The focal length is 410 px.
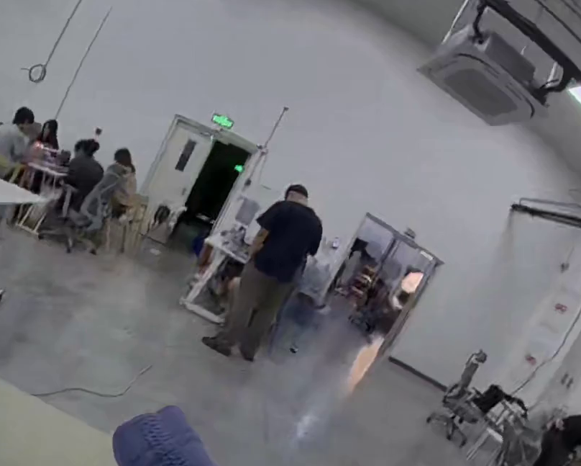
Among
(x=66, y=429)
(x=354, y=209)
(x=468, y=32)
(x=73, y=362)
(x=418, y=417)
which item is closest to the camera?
(x=66, y=429)

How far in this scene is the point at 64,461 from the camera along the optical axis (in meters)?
0.801

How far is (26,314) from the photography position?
90.80 inches

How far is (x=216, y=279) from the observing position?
434.5 cm

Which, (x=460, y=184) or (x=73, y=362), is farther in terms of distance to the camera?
(x=460, y=184)

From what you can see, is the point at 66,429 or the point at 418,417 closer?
the point at 66,429

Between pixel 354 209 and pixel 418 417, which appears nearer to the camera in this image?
pixel 418 417

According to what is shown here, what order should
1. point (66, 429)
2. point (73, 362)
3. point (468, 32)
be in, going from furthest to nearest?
point (468, 32) → point (73, 362) → point (66, 429)

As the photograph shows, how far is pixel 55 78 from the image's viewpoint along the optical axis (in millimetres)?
6243

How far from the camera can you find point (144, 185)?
6.564 metres

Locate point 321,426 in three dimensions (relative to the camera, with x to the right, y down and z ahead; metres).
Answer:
(0.284, 1.544, 3.064)

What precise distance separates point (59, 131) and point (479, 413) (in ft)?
25.891

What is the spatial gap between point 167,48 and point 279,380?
568.9 cm

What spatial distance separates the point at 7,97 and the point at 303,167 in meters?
5.424

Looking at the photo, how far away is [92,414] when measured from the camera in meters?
1.708

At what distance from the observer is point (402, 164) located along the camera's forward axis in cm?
698.1

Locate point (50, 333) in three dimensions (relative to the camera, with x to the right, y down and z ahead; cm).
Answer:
(-152.8, 56.6, 225.4)

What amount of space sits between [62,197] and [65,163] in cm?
42.0

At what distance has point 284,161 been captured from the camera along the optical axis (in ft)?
22.262

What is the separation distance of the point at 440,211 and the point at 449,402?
3.474 m

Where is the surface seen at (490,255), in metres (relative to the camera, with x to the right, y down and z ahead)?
(3.761, 0.218, 7.263)

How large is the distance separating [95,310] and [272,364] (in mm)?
1817

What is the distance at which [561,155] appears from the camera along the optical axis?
280.01 inches
